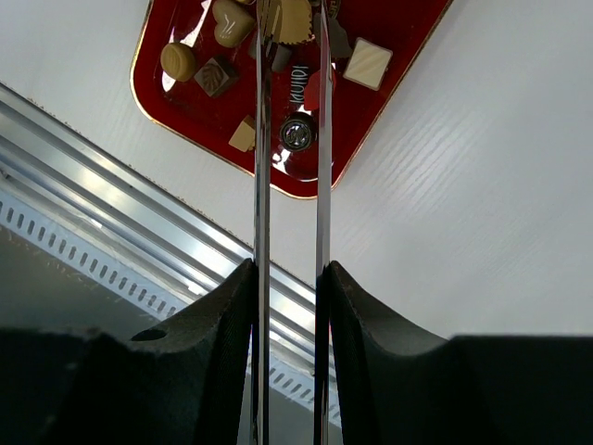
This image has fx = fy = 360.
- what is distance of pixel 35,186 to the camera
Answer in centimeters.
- 32.4 centimeters
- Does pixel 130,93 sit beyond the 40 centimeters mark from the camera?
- No
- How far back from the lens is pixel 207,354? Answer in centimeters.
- 6.1 centimeters
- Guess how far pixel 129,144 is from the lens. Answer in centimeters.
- 29.7 centimeters
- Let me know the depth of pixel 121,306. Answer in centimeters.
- 36.9 centimeters
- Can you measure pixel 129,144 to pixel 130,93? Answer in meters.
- 0.041 meters
